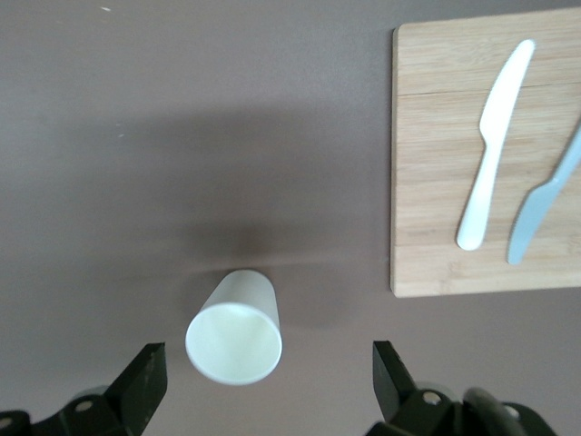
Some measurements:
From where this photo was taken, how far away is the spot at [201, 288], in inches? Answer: Roughly 13.9 inches from the viewpoint.
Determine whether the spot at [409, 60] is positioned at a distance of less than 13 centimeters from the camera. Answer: Nope.
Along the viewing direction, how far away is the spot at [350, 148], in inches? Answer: I'd say 12.2 inches.
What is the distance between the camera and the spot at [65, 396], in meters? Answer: Depth: 0.396 meters.
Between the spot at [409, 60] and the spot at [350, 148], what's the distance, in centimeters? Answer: About 8.3 centimeters.
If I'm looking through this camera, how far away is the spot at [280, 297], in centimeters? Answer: I'd say 35.6 centimeters.
